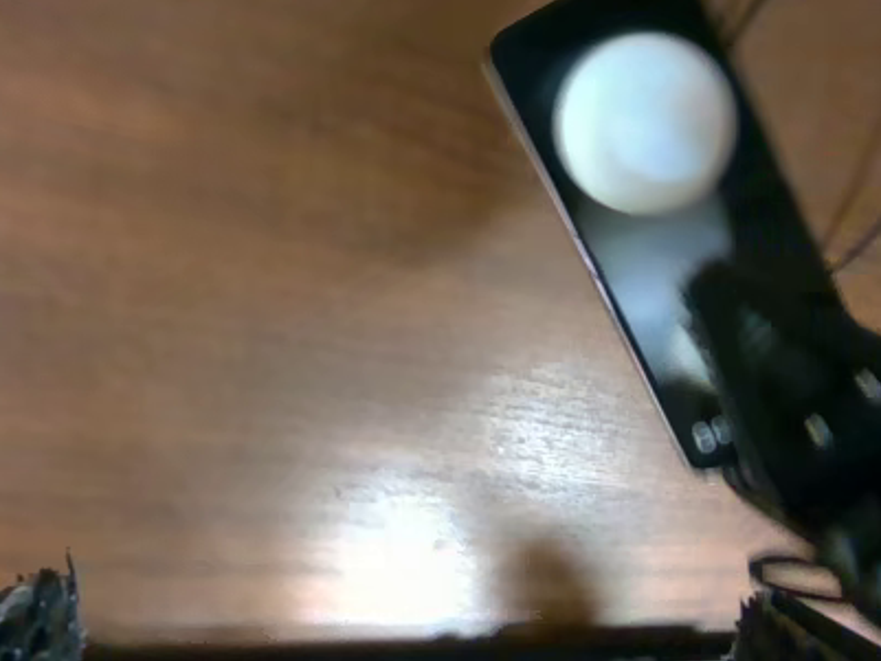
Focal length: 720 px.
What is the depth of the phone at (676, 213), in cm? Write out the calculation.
Real size ≈ 7.0 cm
Opposite edges: (585, 260), (774, 163)
Size in the image = sqrt((774 - 585)^2 + (260 - 163)^2) = 212 px
Depth = focal length * real size / size in the image = 720 * 7.0 / 212 = 23.8 cm
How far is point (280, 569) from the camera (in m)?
0.430
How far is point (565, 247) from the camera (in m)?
0.398
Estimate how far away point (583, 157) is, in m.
0.225
